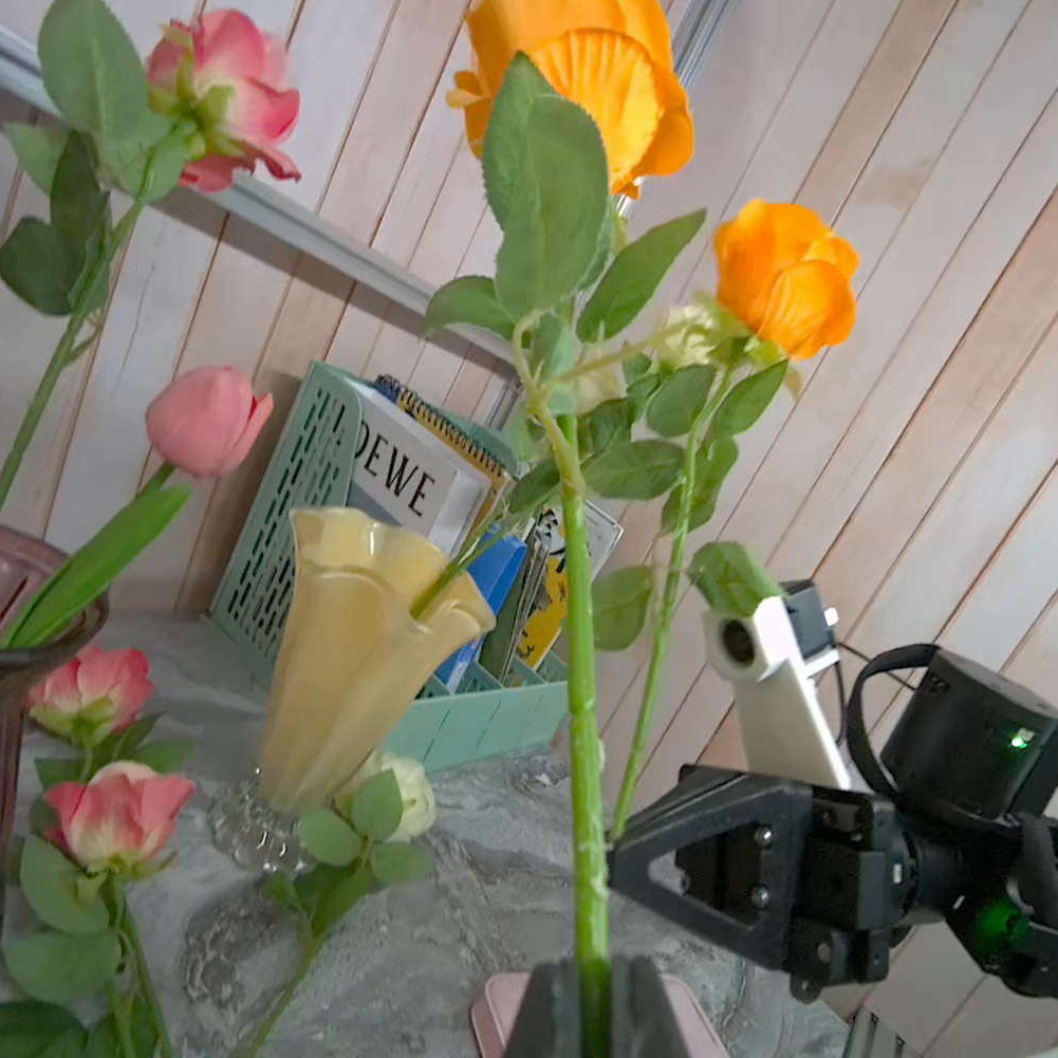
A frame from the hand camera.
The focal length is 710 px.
After rotating this photo by 360 degrees, is the tall orange rose near (783, 261) to the left or right of the yellow vase near (360, 657)?
right

If the image were rotated 180 degrees in its own plane, which side of the tall orange rose near (783, 261) would the yellow vase near (360, 657) be on, left or right?
right

Suppose the image is rotated 180 degrees. Which of the yellow vase near (360, 657) or the tall orange rose near (783, 261) would end up nearer the top edge?
the yellow vase

